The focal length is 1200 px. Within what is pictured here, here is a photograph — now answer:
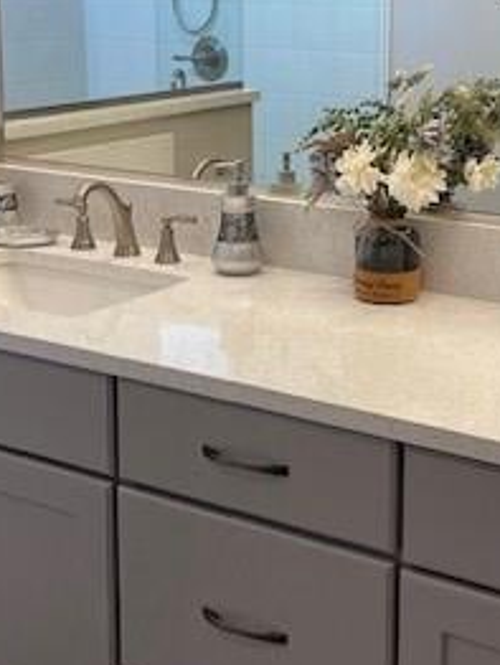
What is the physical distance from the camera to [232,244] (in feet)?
6.87

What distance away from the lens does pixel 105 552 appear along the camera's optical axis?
1.79 meters

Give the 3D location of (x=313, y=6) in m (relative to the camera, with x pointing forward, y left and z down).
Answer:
(2.06, -0.11, -0.57)

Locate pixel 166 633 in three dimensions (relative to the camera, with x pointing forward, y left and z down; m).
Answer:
(1.75, 0.11, 0.41)

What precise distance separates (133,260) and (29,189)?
1.27 ft

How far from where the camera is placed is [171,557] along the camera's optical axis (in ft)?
5.63

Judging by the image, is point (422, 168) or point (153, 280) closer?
point (422, 168)

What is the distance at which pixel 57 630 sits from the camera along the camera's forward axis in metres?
1.89

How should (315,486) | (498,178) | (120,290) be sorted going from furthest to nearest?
(120,290) → (498,178) → (315,486)

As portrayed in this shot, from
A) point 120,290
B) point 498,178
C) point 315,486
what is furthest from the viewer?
point 120,290

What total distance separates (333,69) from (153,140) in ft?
1.50

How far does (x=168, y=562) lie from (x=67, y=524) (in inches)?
7.6

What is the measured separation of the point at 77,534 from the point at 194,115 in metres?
0.86

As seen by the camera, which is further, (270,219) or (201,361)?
(270,219)

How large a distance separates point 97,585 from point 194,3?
1.09 m

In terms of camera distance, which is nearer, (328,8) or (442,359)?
(442,359)

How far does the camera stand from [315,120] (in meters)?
2.10

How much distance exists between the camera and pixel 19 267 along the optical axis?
2326mm

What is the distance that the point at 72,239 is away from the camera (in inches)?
94.0

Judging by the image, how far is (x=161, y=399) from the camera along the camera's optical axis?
1.67 meters

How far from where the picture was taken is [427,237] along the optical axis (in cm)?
196

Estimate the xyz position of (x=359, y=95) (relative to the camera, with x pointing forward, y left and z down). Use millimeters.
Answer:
(2032, -187, -408)

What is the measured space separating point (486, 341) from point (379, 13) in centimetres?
62
